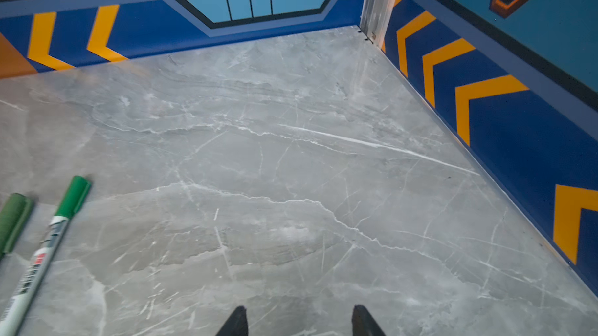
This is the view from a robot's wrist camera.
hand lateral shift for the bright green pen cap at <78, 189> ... 221 millimetres to the left
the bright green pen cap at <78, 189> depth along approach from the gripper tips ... 132 millimetres
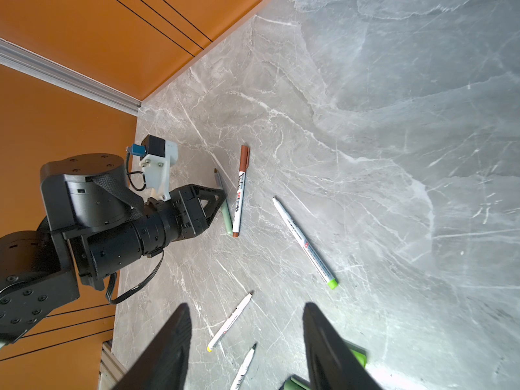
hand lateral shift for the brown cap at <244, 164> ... 7 millimetres to the left
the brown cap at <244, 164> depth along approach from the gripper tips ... 277 millimetres
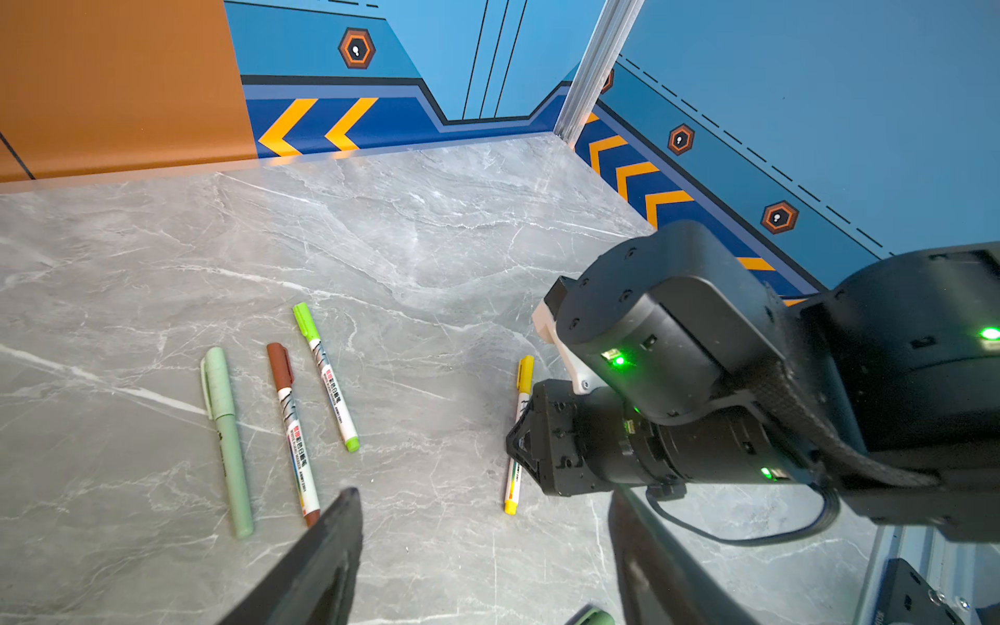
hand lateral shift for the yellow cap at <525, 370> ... 38 millimetres to the right
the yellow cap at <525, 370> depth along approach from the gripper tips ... 234 millimetres
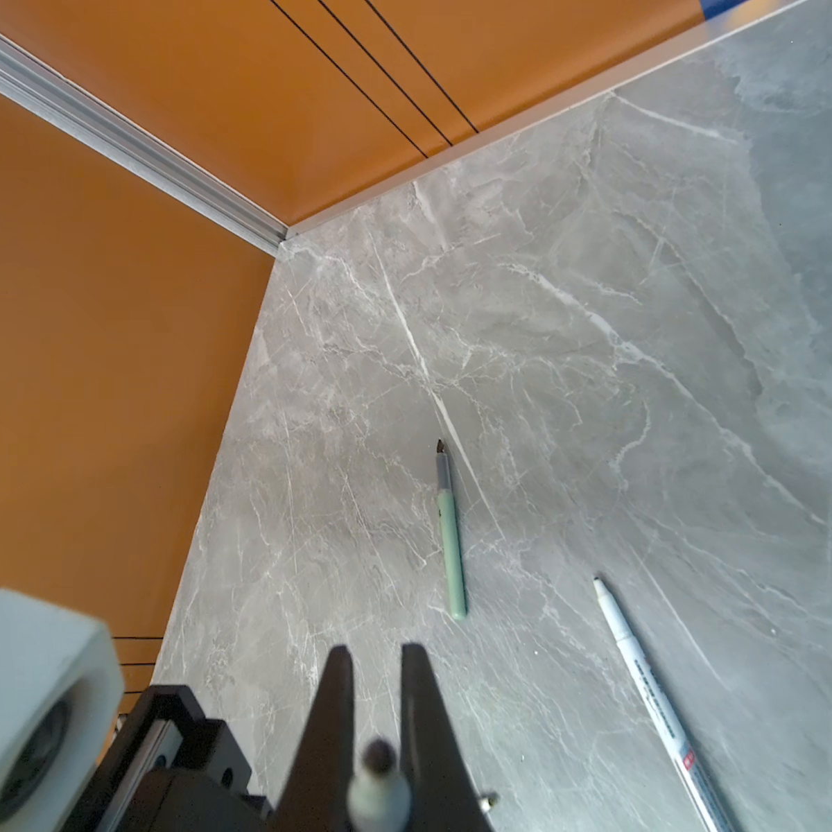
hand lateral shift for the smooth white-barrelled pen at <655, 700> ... 129 millimetres to the right
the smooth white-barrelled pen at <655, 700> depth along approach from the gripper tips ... 77 millimetres
